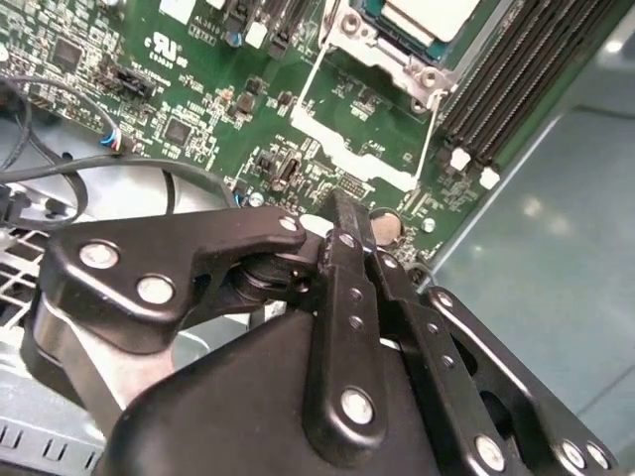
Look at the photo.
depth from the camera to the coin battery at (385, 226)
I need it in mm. The camera is 227 mm from the coin battery at (385, 226).
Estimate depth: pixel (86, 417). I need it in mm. Looks like 173 mm.
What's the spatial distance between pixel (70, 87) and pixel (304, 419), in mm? 189 mm
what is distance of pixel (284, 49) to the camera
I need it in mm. Approximately 172 mm.
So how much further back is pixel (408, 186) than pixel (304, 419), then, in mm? Close to 110 mm.
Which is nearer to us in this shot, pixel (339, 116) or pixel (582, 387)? Pixel (582, 387) is closer to the camera.
